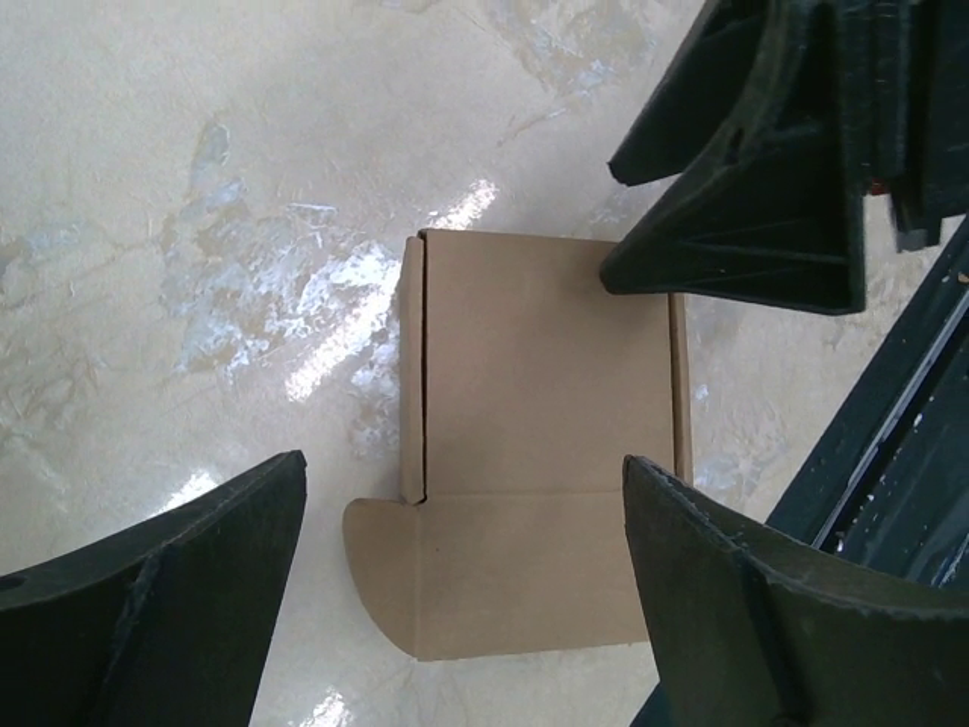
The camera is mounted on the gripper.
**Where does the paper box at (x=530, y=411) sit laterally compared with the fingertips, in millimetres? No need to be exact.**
right: 22 mm

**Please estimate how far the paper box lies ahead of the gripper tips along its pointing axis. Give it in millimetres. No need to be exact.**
approx. 57 mm

